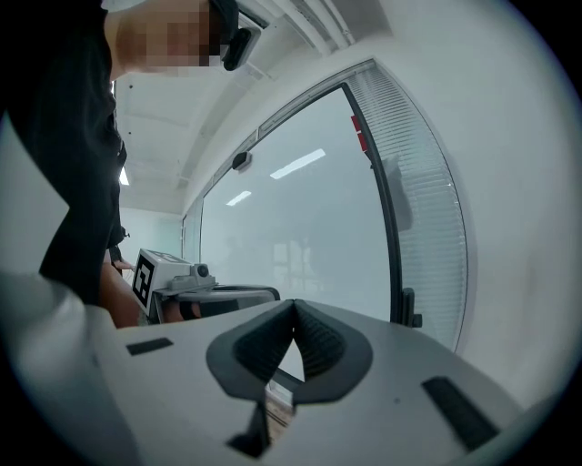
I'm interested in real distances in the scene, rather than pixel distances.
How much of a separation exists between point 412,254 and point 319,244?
8.54 inches

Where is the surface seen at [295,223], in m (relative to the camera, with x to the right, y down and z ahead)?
(0.010, -0.032, 0.378)

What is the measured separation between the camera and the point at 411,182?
25.0 centimetres

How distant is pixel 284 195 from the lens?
412mm

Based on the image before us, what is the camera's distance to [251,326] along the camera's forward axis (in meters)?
0.06

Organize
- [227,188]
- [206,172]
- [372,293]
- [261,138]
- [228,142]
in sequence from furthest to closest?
[206,172] > [228,142] > [227,188] > [261,138] > [372,293]

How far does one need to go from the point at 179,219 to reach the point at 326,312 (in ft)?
15.52

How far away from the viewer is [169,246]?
10.060 feet

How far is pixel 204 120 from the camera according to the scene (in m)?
1.68

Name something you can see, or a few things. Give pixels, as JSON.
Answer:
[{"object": "glass panel", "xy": [301, 218]}]

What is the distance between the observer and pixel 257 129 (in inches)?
43.58

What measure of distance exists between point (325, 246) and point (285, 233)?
0.427 ft

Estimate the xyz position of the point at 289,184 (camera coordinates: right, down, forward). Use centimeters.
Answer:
(-0.6, -15.2, 39.8)

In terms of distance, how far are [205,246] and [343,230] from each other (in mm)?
947

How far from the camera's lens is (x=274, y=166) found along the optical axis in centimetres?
44.8

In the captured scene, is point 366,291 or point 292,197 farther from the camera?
point 292,197

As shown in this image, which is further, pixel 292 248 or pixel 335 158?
pixel 292 248

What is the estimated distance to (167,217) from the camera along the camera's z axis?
10.240 feet
